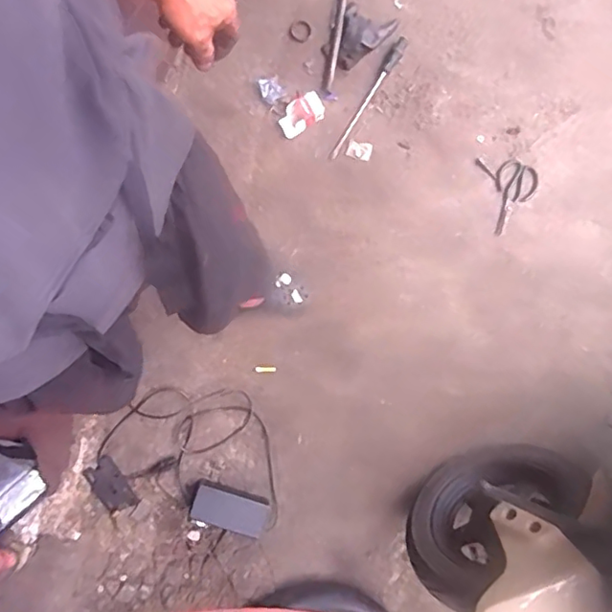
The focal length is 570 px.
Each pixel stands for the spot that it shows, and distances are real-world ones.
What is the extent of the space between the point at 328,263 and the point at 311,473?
0.492 meters

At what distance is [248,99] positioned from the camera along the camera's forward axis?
54.20 inches

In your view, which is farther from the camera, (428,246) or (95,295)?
(428,246)

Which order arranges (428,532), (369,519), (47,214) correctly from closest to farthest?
(47,214) < (428,532) < (369,519)

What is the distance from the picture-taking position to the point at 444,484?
1316mm

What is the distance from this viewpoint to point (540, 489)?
47.31 inches

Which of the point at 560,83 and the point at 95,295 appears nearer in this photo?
the point at 95,295

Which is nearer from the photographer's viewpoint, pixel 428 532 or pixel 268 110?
pixel 428 532

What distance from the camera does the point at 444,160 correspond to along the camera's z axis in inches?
55.98

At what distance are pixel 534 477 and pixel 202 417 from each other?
2.401ft

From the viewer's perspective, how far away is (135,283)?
1.641ft

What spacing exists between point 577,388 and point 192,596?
100.0 centimetres

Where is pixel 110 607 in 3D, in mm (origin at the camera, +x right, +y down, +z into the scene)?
(-423, 652, 1252)

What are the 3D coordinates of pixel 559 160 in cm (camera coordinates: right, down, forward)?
(63.3, -36.3, 143.3)

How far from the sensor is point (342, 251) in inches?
53.93

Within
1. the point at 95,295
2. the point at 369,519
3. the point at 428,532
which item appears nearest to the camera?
the point at 95,295

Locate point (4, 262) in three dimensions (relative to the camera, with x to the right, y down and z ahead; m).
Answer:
(-0.165, -0.024, 0.312)

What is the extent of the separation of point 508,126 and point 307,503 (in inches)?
41.11

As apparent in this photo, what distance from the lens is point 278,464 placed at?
4.353 ft

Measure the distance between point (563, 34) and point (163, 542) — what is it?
1.601m

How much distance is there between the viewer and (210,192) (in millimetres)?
644

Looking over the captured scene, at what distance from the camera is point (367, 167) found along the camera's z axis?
1404 millimetres

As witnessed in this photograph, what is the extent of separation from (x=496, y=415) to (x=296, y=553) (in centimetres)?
56.2
